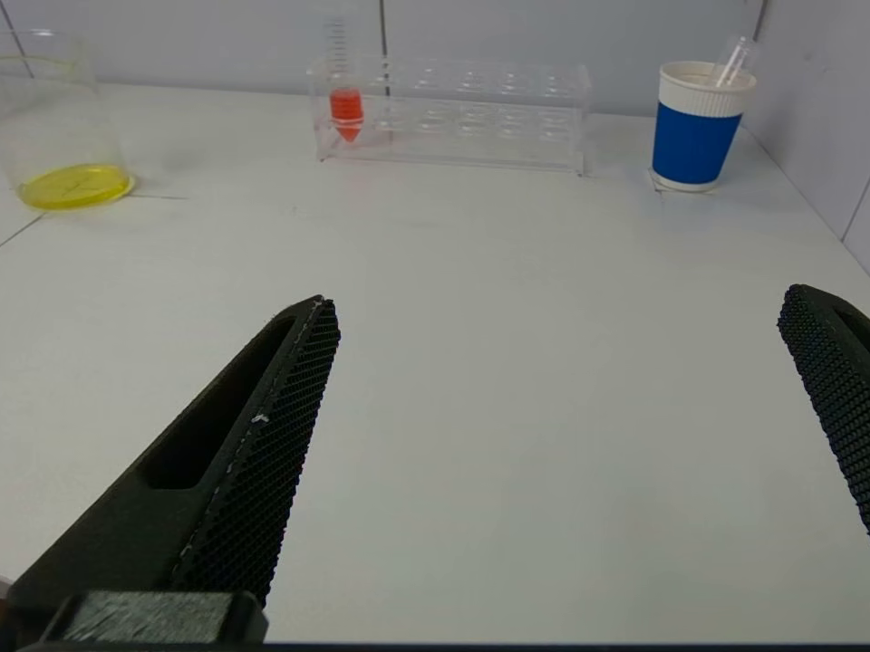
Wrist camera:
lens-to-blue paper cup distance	457 mm
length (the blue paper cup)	111 mm
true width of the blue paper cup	63 mm
